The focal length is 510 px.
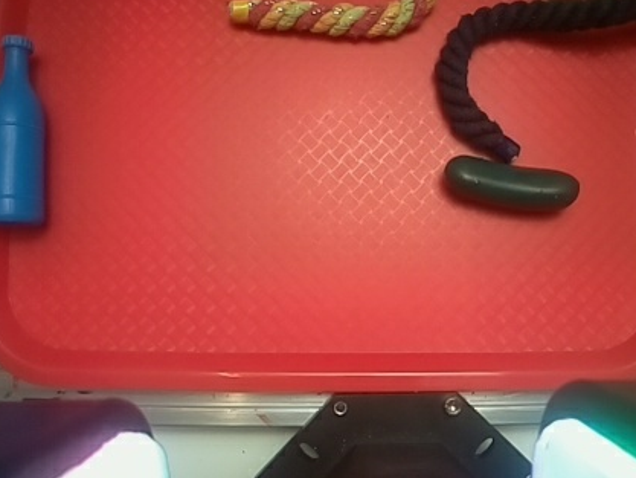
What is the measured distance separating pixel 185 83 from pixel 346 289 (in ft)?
0.515

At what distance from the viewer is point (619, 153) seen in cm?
28.7

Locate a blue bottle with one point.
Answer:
[12,151]

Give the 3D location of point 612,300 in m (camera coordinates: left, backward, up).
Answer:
(-0.170, -0.280, -0.035)

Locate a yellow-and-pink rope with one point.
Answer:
[357, 20]

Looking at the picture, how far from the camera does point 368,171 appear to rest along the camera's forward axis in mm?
293

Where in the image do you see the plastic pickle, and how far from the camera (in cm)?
(511, 184), 27.0 cm

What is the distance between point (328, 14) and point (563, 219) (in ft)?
0.590

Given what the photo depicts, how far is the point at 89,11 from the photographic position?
0.313 m

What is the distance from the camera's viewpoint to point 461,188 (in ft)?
0.909

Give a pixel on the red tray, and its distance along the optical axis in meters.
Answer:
(330, 284), 0.289 meters

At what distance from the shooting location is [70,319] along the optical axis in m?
0.295

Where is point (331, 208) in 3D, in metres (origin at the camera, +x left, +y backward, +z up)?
(-0.008, -0.292, 0.018)

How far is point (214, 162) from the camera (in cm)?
29.9

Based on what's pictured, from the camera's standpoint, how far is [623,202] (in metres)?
0.285

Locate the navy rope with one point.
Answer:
(511, 17)

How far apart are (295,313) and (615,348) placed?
0.607 ft

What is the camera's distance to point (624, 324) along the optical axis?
0.914 feet

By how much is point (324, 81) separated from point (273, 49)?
3.7 cm
